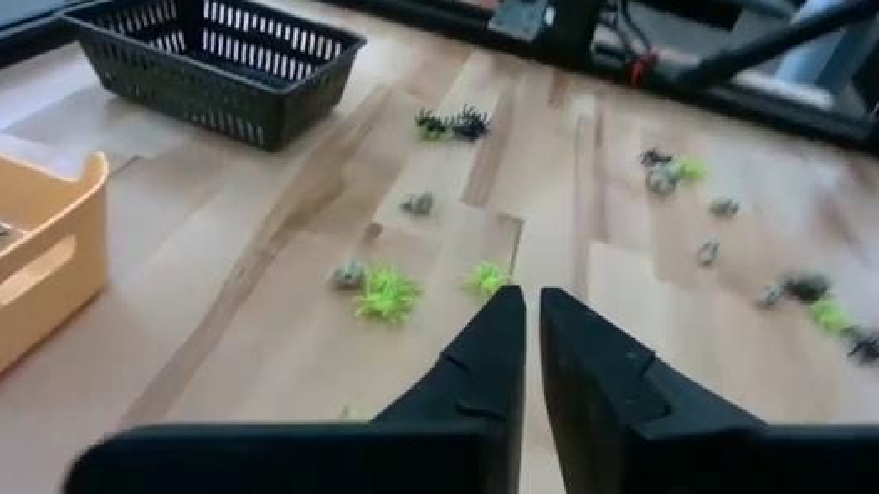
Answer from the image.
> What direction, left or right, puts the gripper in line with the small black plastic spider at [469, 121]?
That's left.
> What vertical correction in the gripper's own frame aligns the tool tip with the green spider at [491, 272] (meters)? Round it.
It's 0.08m down.
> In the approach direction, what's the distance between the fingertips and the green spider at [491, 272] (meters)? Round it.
Looks like 0.18m.
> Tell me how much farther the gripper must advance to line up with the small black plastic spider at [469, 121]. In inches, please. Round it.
13in from the fingertips.
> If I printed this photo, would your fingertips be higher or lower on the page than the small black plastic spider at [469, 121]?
In the photo, the fingertips appear lower than the small black plastic spider at [469, 121].
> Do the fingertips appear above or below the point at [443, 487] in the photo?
The fingertips appear above the point at [443, 487] in the photo.
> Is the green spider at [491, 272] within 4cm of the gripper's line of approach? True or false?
false
